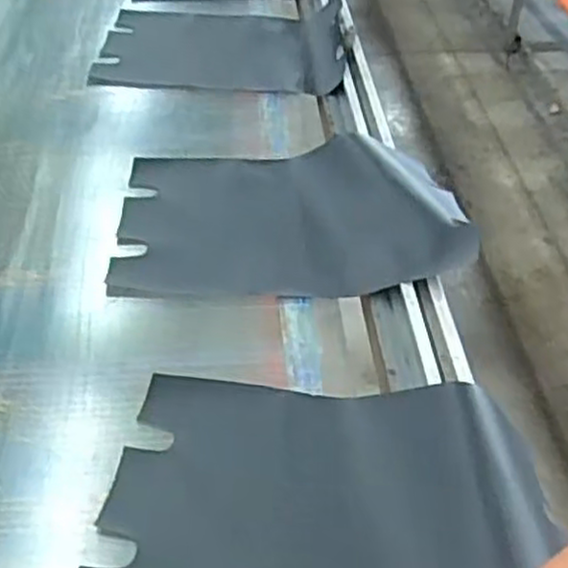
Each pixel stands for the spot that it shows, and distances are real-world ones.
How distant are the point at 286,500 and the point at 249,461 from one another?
0.055 m

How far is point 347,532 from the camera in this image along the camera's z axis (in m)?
0.742

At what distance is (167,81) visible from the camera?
142.8 cm

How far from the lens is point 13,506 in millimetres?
760

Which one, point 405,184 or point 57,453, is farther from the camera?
point 405,184

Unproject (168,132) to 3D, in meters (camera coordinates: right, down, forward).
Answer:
(-0.191, -0.250, 1.270)

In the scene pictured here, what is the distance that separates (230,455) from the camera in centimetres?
79.8

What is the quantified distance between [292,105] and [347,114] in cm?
10.2

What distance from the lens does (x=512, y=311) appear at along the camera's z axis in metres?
2.075

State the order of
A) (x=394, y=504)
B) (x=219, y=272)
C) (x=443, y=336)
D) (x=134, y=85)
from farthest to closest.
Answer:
(x=134, y=85)
(x=219, y=272)
(x=443, y=336)
(x=394, y=504)

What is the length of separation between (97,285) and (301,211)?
30.4 centimetres

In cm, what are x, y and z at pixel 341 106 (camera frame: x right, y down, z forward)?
(10.3, -31.9, 138.5)

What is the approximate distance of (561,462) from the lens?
1676 mm

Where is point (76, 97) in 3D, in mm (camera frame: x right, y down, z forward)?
(-377, -339, 1393)

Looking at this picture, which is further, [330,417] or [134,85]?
[134,85]

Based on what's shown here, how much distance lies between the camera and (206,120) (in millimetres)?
1312

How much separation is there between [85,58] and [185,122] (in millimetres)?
362

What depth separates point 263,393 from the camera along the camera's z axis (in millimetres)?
857

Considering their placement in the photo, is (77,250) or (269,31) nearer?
(77,250)

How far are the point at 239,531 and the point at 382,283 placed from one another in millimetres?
376

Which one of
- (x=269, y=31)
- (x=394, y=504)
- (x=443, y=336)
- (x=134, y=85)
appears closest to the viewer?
(x=394, y=504)

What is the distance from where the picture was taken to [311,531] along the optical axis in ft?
2.447

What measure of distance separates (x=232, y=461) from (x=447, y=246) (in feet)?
1.347
